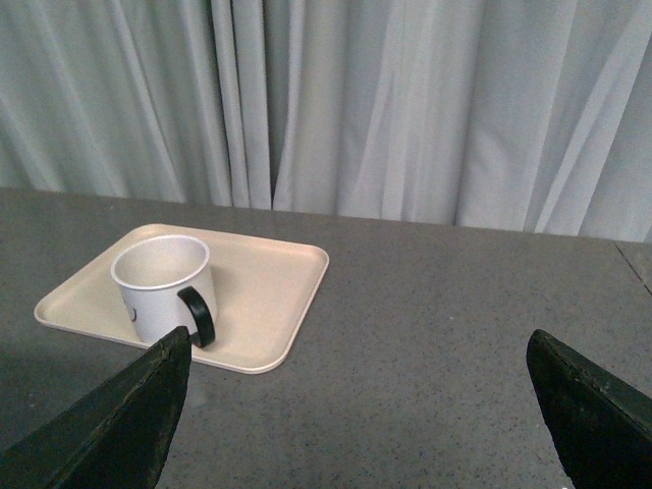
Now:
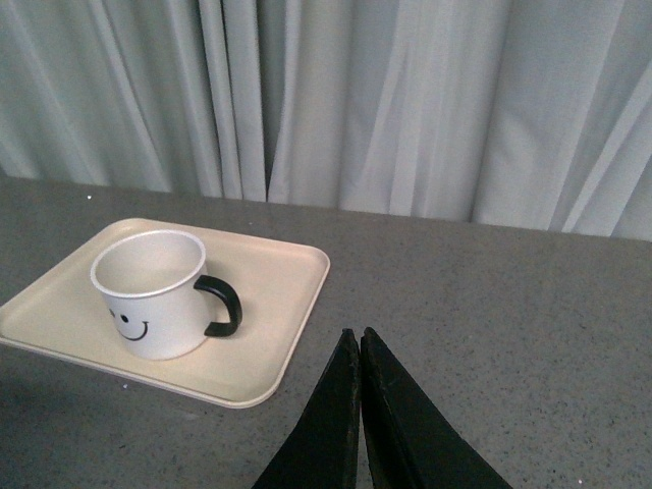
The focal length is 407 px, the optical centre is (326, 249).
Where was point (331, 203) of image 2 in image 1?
[330, 210]
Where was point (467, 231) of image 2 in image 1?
[451, 233]
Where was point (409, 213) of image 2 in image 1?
[399, 217]
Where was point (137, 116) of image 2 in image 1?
[156, 134]
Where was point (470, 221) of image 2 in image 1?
[454, 224]
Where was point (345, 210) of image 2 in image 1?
[343, 216]
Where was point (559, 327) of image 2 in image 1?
[528, 310]
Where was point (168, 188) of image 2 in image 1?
[183, 199]
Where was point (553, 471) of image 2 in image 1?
[516, 418]
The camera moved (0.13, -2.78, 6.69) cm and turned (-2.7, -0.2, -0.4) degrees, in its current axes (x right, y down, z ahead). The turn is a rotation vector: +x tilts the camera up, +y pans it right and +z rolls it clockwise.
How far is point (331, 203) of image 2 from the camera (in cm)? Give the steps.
Match in image 1: (330, 210)
Lens distortion: small
Without the rotation = (330, 210) rotated by (2.7, 0.2, 0.4) degrees = (332, 191)
Disparity in y = 191 - 203 = -12 px
Pixels from centre = 191 - 249 = -58 px
Depth = (focal length × move down - pixels from centre × move ahead) / disparity = (407 × (-2.78) - (-58) × 6.69) / (-12) = (-1131.46 - (-388.02)) / (-12) = -743.44 / (-12) = 62.0 cm
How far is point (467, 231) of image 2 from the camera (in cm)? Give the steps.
Match in image 1: (451, 233)
Lens distortion: small
Without the rotation = (451, 233) rotated by (2.7, 0.2, 0.4) degrees = (453, 215)
Disparity in y = 215 - 231 = -16 px
Pixels from centre = 215 - 249 = -34 px
Depth = (focal length × move down - pixels from centre × move ahead) / disparity = (407 × (-2.78) - (-34) × 6.69) / (-16) = (-1131.46 - (-227.46)) / (-16) = -904 / (-16) = 56.5 cm
